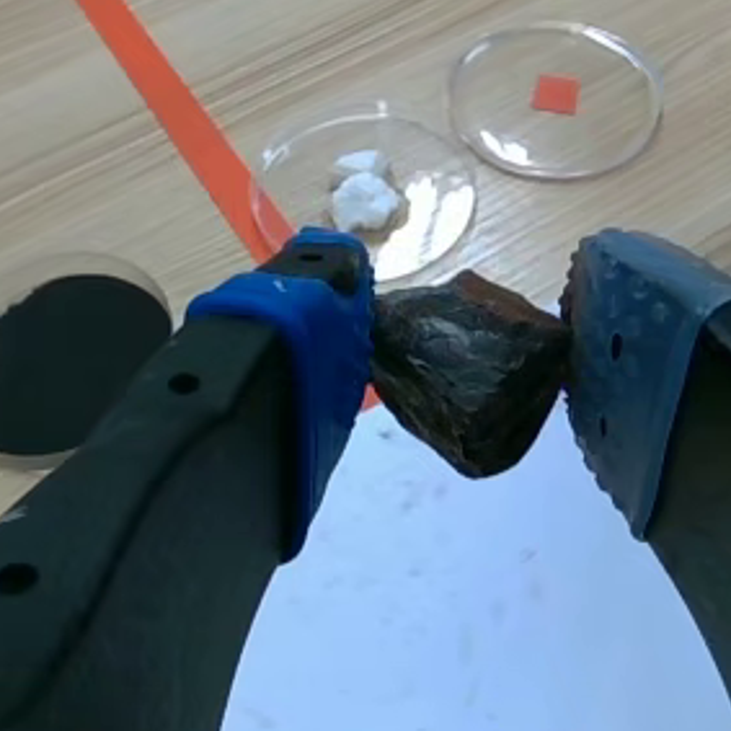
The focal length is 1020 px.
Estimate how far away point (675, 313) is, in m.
0.118
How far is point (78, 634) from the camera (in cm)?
7.3
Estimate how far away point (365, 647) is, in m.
0.317
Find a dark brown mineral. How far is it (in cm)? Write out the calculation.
Location: (468, 357)
Edge pixels: (376, 314), (543, 417)
Span in pixels = √((543 − 376)² + (417 − 314)²) = 196 px
Actual span ≈ 2.8 cm
Distance from the camera = focal length × actual span ÷ span in pixels = 1020 × 2.8 ÷ 196 = 14.6 cm
